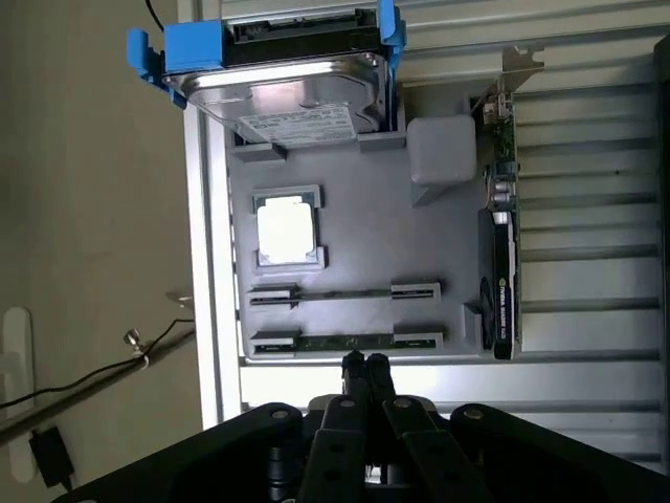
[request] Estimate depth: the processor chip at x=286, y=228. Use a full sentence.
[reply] In camera coordinates, the processor chip at x=286, y=228 has a depth of 12.4 inches.
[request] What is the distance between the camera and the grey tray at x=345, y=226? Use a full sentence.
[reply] Along the camera's viewing axis, the grey tray at x=345, y=226 is 12.7 inches out.
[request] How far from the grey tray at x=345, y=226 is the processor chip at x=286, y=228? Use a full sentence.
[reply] The Euclidean distance from the processor chip at x=286, y=228 to the grey tray at x=345, y=226 measures 1.8 inches.
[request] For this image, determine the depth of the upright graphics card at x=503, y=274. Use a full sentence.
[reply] Seen from the camera, the upright graphics card at x=503, y=274 lies at a depth of 9.4 inches.
